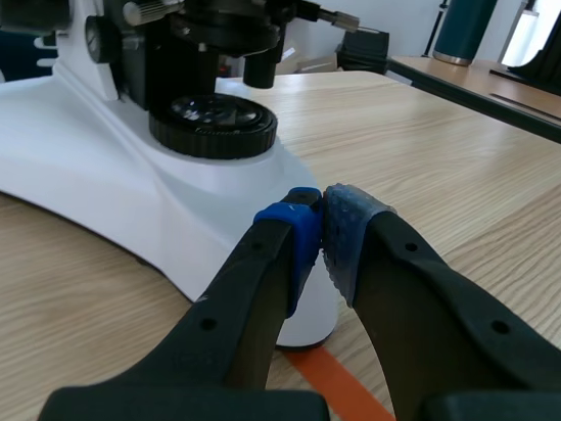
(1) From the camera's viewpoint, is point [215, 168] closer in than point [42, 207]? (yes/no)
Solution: yes
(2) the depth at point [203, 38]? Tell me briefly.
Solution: It's roughly 16.4 cm from the lens.
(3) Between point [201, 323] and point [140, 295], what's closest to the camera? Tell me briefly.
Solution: Point [201, 323] sits closer.
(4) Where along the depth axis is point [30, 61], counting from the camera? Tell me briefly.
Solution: 100.1 cm from the camera.
